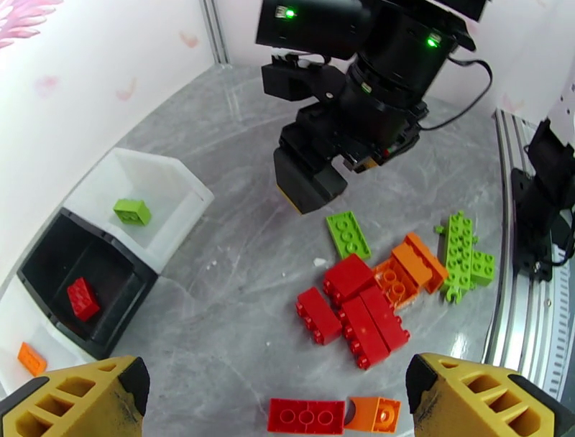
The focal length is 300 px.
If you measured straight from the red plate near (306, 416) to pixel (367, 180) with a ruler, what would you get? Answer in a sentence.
The direct distance between the red plate near (306, 416) and pixel (367, 180) works out to 29.7 cm.

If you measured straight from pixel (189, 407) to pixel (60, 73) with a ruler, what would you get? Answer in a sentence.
The direct distance between pixel (189, 407) and pixel (60, 73) works out to 58.9 cm.

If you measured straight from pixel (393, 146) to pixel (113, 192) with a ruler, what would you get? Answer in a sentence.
The direct distance between pixel (393, 146) and pixel (113, 192) works out to 39.0 cm.

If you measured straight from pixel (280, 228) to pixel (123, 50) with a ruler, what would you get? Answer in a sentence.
The direct distance between pixel (280, 228) and pixel (123, 50) works out to 52.9 cm.

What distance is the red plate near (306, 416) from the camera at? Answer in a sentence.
As far as I can tell, the red plate near (306, 416) is 21.4 cm from the camera.

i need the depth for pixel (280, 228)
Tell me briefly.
The depth of pixel (280, 228) is 35.8 cm.

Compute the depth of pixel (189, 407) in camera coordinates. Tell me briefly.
Measured from the camera, pixel (189, 407) is 24.5 cm away.

